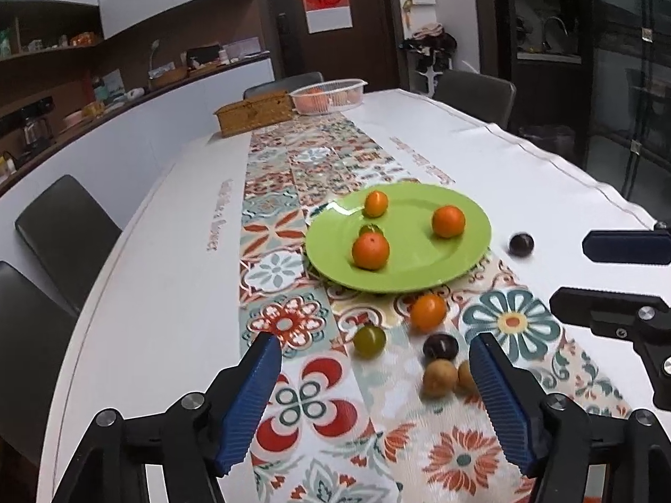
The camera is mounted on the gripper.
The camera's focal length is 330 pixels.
Q: What's the distance from my viewpoint to the patterned runner at (321, 492)?
A: 7.1 in.
Q: Which is nearer to us in this shot, the desk at (165, 274) or the dark plum at (440, 346)?
A: The dark plum.
Q: Calculate the distance from the desk at (165, 274) to the green plate at (410, 263).
A: 13.7 in.
Q: Looking at this photo, what's the depth of the green plate at (410, 263)?
A: 14.0 in.
Q: Estimate, in the real 3D scene, the distance from the green fruit at (369, 341) to the patterned runner at (321, 492).
A: 5.0 in.
